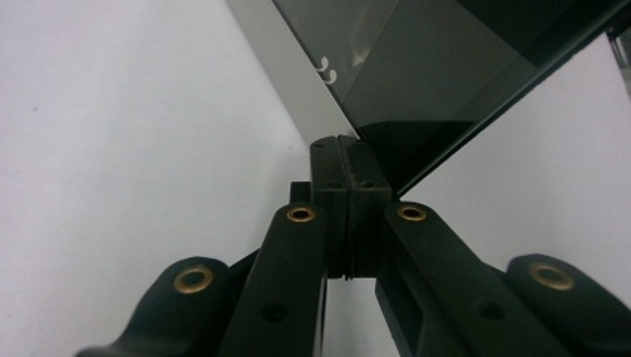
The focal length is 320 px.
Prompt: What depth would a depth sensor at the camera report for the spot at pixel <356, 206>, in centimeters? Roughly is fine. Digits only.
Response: 8

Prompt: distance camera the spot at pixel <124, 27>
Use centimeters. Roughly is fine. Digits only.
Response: 15

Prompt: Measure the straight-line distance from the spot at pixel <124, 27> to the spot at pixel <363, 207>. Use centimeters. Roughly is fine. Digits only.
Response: 14

